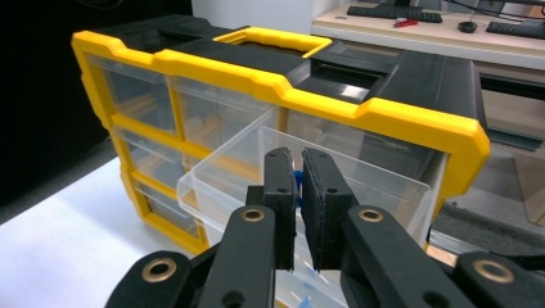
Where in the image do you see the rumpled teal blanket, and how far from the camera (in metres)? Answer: Rumpled teal blanket not visible
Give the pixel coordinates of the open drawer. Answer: column 257, row 167
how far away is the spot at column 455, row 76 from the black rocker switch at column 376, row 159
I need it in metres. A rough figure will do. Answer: Not in this picture
